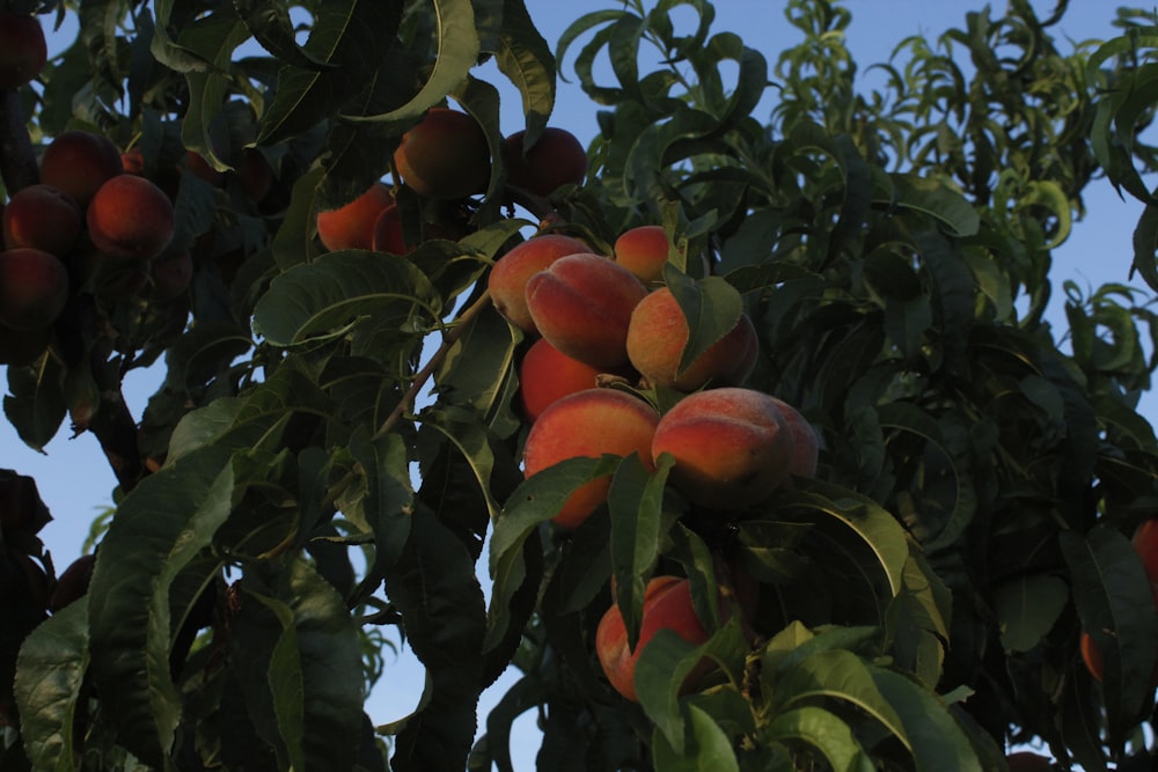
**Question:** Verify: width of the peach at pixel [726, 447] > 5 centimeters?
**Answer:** yes

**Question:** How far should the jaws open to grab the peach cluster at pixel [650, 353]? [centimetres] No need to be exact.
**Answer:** Approximately 12 centimeters.

